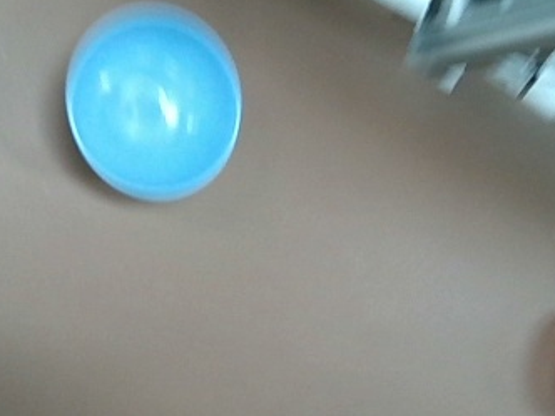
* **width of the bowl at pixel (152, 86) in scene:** 14.3 centimetres
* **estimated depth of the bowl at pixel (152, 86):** 53.2 centimetres
